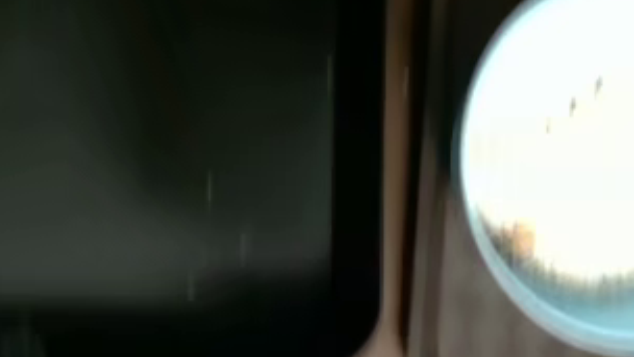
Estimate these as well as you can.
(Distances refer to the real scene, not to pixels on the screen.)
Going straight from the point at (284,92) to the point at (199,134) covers 3.4 centimetres.
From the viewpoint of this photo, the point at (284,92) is 24.9 centimetres away.
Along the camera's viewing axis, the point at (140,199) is 24.3 centimetres out.
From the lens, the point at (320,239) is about 25.2 centimetres away.
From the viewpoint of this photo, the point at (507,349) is 26.2 centimetres away.
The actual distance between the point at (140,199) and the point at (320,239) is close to 6.6 centimetres.
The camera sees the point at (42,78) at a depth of 23.8 centimetres.
